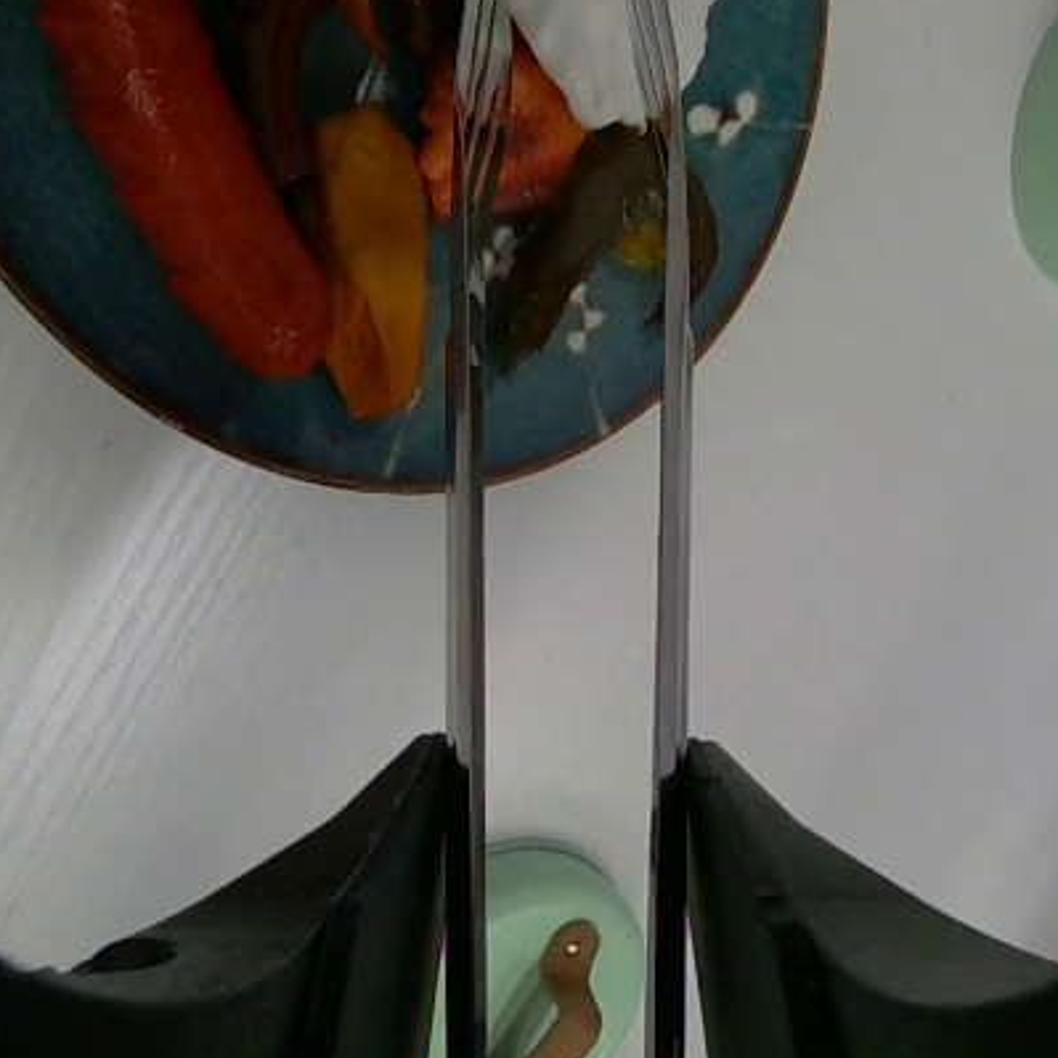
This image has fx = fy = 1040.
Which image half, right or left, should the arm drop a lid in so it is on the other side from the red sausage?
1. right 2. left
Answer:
1
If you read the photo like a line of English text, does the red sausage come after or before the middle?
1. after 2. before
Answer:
2
